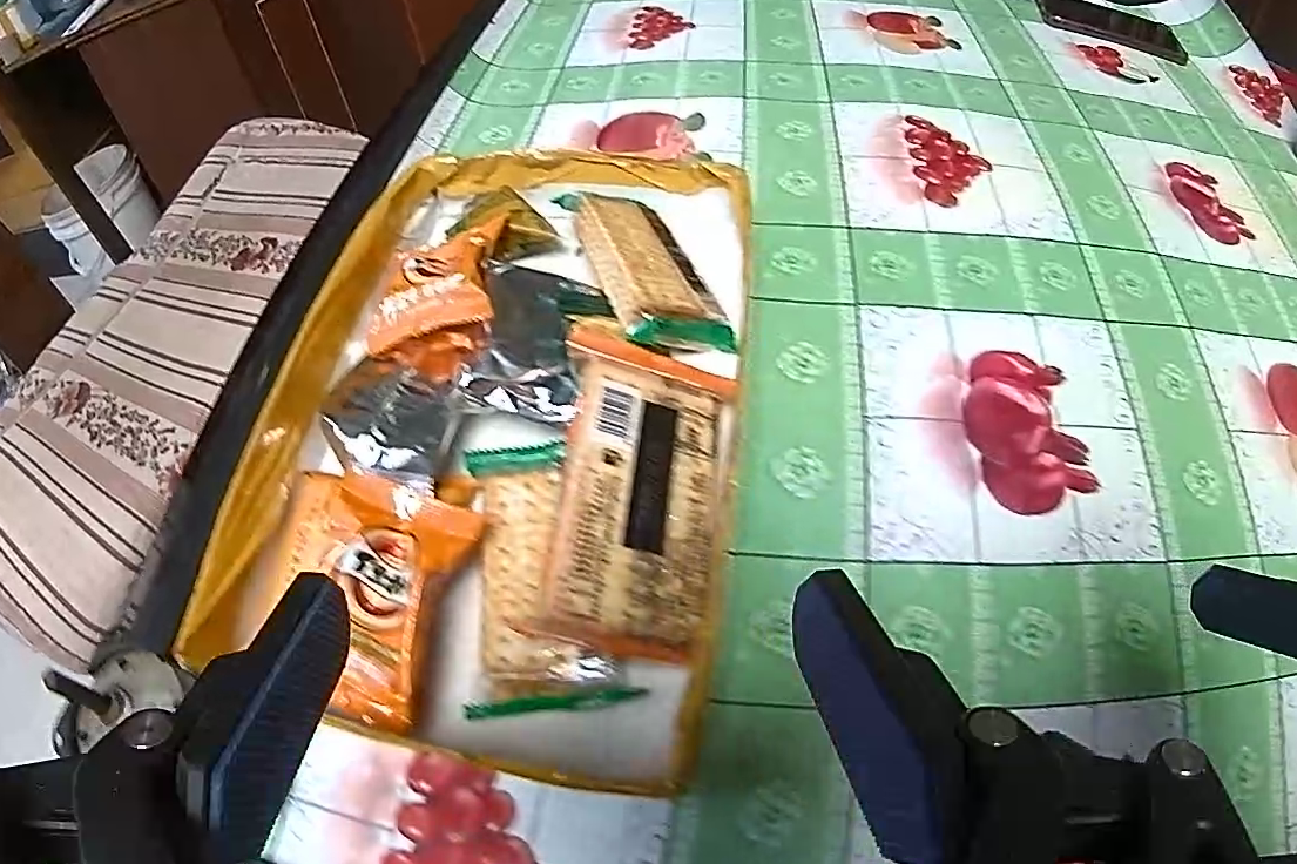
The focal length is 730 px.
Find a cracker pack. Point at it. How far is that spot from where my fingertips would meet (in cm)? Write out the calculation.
Where the fingertips would meet: at (567, 576), depth: about 13.1 cm
Cracker pack: at (646, 487), depth: about 24.4 cm
Forward = object depth - fingertip depth = 24.4 - 13.1 = 11.3 cm
Right of the fingertips: about 2.6 cm
Down from the fingertips: about -0.1 cm
Total distance = sqrt(forward^2 + right^2 + down^2) = sqrt(11.3^2 + 2.6^2 + (-0.1)^2) = 11.6 cm
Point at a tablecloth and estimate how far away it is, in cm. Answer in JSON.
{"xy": [1015, 276], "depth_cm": 32.2}
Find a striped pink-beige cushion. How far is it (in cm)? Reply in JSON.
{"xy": [135, 370], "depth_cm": 66.4}
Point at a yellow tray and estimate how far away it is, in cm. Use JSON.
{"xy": [728, 276], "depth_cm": 34.9}
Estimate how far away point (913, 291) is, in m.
0.328
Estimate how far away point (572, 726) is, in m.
0.227
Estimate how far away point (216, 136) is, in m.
1.415
